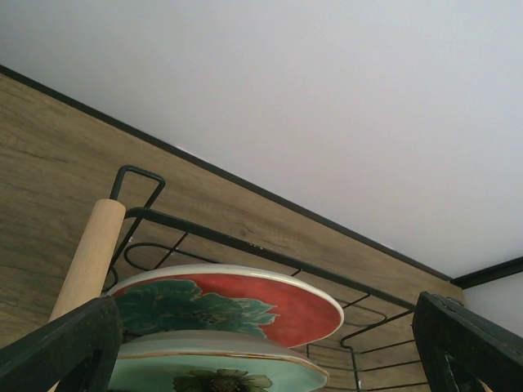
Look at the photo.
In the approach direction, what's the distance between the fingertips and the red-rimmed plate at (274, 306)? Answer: Approx. 16.6 centimetres.
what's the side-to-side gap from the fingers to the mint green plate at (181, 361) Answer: Left: 7.4 centimetres.
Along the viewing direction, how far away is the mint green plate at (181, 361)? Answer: Approx. 27.9 centimetres.
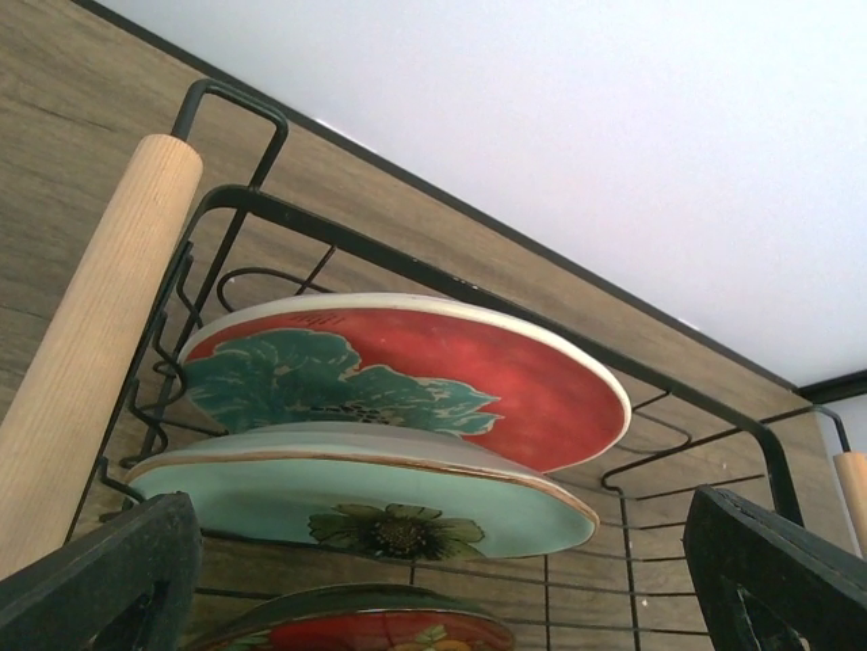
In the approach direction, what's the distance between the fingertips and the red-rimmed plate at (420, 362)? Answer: Approx. 14.6 centimetres.
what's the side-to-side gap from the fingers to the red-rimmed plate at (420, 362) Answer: Left: 0.9 centimetres.
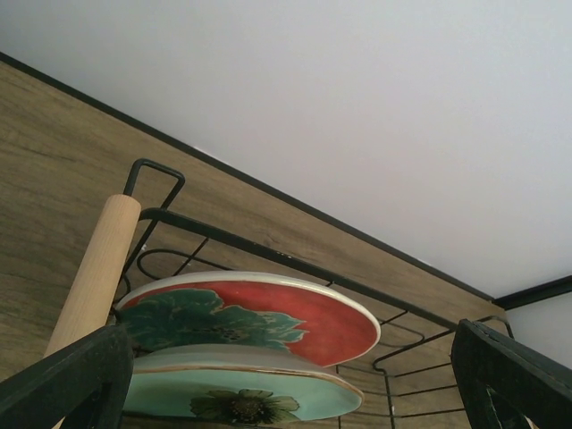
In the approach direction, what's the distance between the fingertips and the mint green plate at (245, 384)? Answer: Approx. 12.7 centimetres.
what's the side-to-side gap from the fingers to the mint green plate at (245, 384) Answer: Left: 3.7 centimetres.
